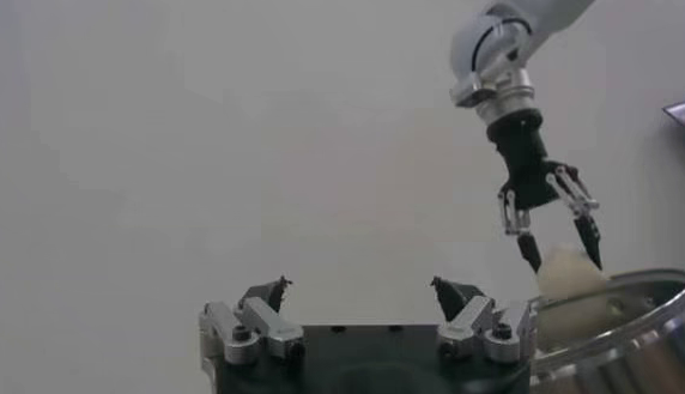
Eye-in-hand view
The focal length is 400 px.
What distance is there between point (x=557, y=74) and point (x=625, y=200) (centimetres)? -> About 34.7cm apart.
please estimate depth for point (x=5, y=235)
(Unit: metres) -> Point (x=5, y=235) sits about 0.629m away.
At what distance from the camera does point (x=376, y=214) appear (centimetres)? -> Maybe 77.0cm.
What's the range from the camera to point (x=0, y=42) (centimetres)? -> It's roughly 69.8cm from the lens.
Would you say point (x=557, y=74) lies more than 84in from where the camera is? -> No.
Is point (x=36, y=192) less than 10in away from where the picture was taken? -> No.
